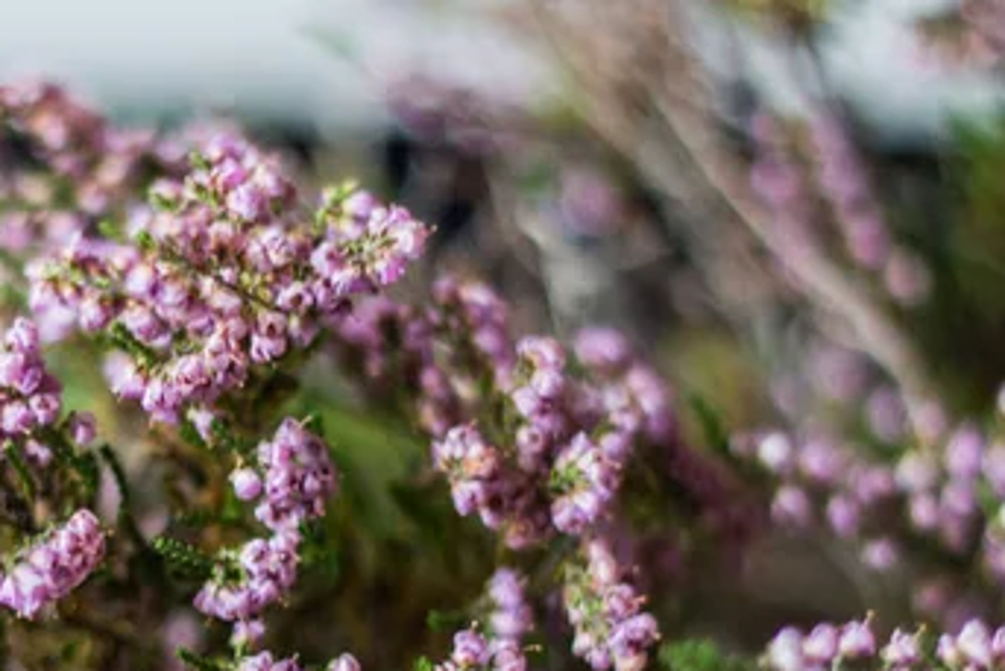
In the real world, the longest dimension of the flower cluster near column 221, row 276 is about 4.0 centimeters.
